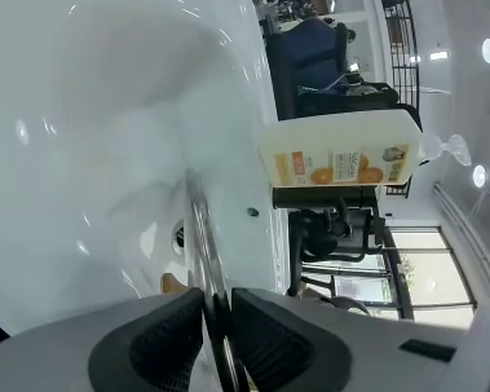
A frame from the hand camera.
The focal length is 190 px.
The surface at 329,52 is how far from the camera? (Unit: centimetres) ~71.4 cm
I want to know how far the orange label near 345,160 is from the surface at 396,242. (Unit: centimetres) ~629.6 cm
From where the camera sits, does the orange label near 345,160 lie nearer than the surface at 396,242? yep
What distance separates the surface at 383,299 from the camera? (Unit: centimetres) ~356.6 cm
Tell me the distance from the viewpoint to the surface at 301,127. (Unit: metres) ~0.255 m
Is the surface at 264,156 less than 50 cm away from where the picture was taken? yep
